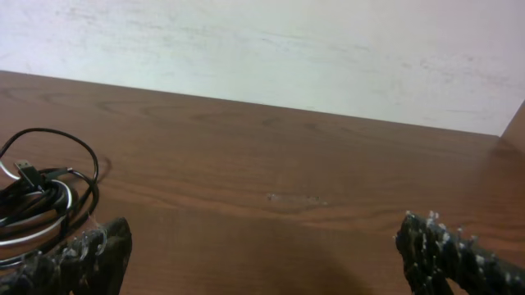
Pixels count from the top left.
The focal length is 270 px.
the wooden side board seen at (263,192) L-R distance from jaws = Right 0.3 centimetres.
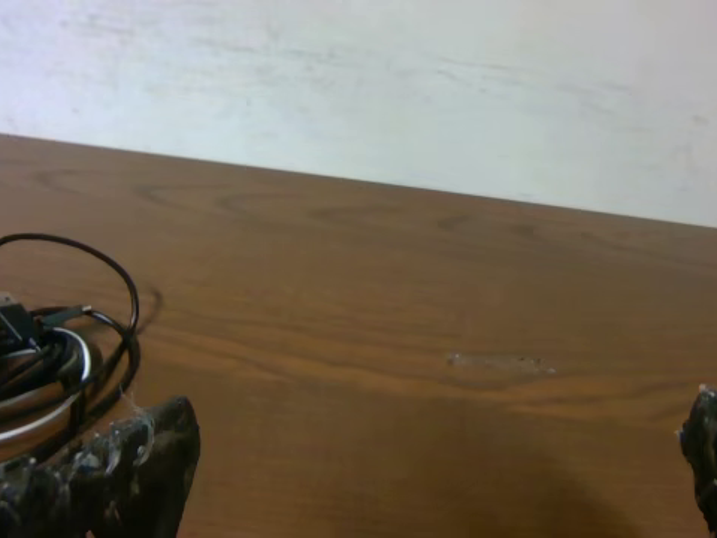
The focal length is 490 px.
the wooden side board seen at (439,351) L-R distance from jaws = Right 0.3 centimetres.
